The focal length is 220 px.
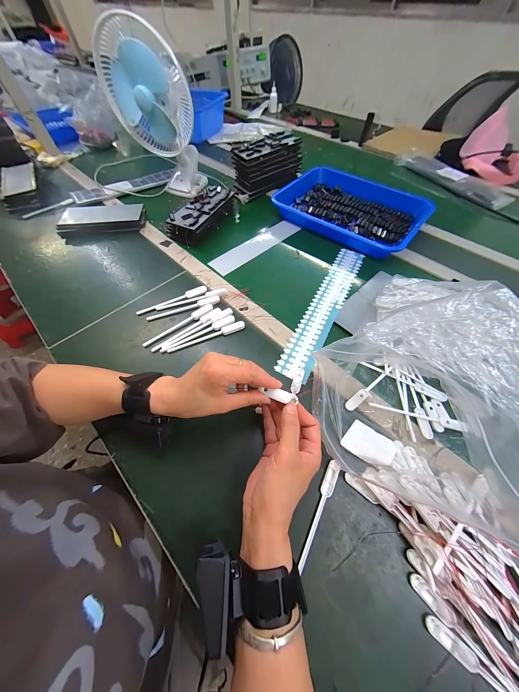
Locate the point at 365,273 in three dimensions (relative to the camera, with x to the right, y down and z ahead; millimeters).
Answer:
(242, -165, 502)

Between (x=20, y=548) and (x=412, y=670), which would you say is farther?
(x=412, y=670)

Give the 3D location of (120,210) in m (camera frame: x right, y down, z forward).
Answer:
(-0.372, -0.362, 0.587)

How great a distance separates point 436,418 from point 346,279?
0.311 metres

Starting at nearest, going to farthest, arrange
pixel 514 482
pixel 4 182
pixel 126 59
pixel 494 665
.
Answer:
pixel 514 482 → pixel 494 665 → pixel 126 59 → pixel 4 182

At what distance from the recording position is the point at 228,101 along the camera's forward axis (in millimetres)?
1113

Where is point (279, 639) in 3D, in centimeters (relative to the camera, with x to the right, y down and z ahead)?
(1.6, 23.6, 17.6)

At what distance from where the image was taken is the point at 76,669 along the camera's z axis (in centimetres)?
16.7

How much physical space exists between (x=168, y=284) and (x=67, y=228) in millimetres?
332

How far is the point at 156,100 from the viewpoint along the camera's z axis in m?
0.509

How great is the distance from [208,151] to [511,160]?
110.4cm

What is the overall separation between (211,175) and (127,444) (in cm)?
82.8

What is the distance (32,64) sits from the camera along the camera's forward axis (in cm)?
134.7

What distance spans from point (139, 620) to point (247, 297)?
457 millimetres

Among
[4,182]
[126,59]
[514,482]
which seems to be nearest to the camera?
[514,482]

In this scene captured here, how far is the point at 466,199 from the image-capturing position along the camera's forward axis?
2.173 feet

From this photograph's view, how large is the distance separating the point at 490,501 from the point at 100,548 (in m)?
0.452

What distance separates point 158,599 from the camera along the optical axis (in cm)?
26.1

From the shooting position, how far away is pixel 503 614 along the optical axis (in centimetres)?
22.0

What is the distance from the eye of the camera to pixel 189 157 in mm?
659

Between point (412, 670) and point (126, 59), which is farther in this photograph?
point (126, 59)

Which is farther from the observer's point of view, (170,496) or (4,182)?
(4,182)

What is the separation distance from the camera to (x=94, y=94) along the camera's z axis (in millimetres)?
809
